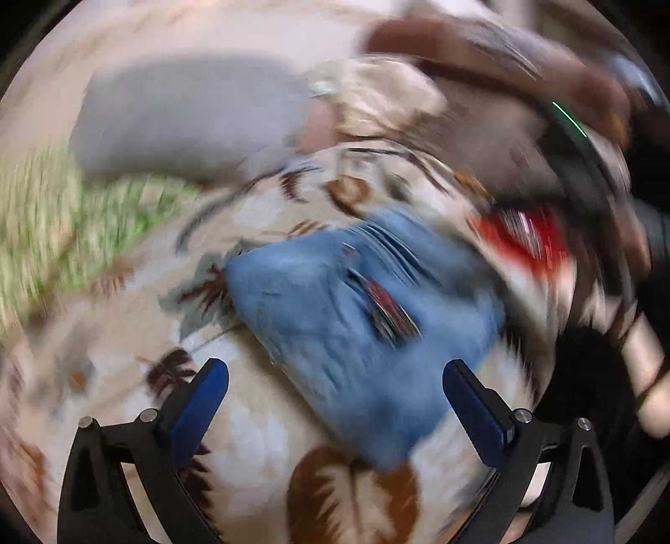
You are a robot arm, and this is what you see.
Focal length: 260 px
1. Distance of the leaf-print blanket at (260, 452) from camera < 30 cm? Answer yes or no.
yes
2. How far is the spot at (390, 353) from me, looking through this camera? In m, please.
0.160
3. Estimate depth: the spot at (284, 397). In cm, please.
20.3
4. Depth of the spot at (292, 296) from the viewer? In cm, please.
19.8
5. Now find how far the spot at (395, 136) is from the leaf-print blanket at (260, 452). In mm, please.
857
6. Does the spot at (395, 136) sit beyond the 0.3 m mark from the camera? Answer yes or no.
yes
